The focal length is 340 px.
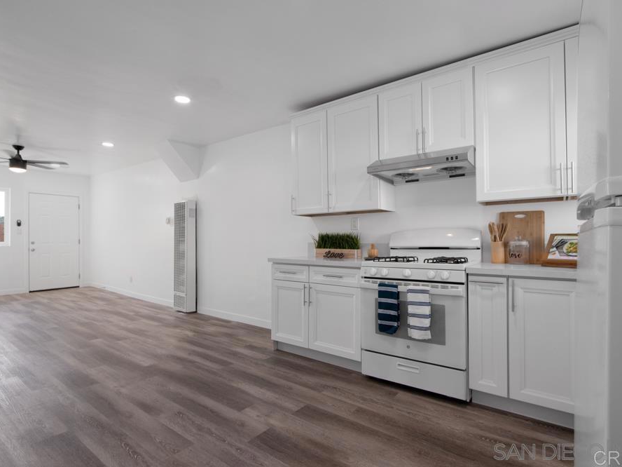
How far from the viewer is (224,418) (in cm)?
220

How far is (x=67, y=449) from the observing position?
1.90 meters

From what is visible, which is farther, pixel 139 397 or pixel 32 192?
pixel 32 192

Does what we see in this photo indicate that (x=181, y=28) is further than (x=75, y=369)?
No

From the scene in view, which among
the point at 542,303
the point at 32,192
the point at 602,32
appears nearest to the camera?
the point at 602,32

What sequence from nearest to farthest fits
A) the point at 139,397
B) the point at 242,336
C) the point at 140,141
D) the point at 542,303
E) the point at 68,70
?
the point at 542,303 → the point at 139,397 → the point at 68,70 → the point at 242,336 → the point at 140,141

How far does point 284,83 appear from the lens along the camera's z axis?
320cm

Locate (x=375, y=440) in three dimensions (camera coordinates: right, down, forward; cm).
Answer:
(38, 120, 196)

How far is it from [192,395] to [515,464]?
2093 mm

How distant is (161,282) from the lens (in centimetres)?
597

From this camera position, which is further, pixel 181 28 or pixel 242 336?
pixel 242 336

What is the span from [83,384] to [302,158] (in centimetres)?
280

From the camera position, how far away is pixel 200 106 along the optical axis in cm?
374

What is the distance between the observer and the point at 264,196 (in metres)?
4.46

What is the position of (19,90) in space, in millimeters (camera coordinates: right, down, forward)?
(-2842, -1396, 3310)

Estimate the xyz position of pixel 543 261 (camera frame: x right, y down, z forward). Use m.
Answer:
(1.66, 0.20, 2.40)

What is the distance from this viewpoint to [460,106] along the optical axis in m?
2.64

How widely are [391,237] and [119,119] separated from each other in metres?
3.56

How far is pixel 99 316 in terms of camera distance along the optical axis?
5.02 meters

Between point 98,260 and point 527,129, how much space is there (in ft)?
27.6

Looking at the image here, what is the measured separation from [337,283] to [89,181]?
765cm

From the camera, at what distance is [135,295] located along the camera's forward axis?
654 cm

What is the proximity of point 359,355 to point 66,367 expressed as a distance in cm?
263
